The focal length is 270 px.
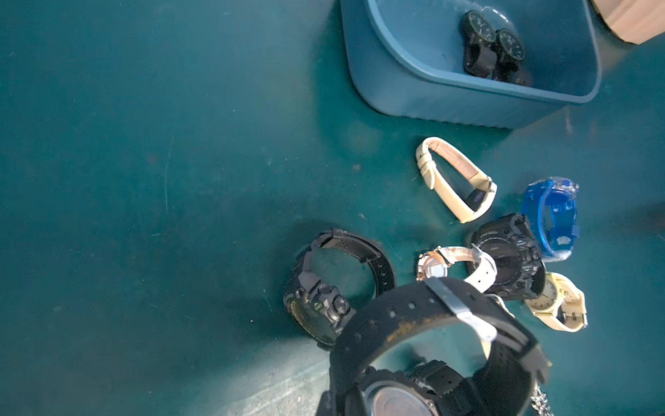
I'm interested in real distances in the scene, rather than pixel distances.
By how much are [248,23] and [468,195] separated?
23.9cm

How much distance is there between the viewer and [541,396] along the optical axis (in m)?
0.226

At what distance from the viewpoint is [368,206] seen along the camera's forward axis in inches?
8.85

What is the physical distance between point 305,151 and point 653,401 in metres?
0.475

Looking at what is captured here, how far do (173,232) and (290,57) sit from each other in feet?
0.515

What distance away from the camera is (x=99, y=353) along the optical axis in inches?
5.92

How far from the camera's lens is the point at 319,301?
0.498 ft

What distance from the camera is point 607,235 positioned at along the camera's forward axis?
1.049 ft

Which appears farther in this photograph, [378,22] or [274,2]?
[274,2]

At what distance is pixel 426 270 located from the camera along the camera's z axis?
22.1 cm

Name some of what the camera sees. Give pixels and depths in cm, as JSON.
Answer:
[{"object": "chunky black watch", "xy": [428, 313], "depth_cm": 8.5}]

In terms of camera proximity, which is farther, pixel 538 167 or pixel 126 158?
pixel 538 167

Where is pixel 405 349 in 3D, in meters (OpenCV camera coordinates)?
(0.059, 0.108, 0.207)

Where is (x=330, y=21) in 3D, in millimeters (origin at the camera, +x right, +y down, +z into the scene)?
(-1, -153, 253)

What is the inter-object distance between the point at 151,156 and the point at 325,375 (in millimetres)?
184

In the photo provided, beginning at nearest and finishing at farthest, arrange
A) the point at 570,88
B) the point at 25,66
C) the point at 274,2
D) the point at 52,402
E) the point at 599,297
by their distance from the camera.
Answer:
the point at 52,402
the point at 25,66
the point at 274,2
the point at 570,88
the point at 599,297

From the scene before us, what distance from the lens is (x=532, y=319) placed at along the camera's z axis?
0.254 meters

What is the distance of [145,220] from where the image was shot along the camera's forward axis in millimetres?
173
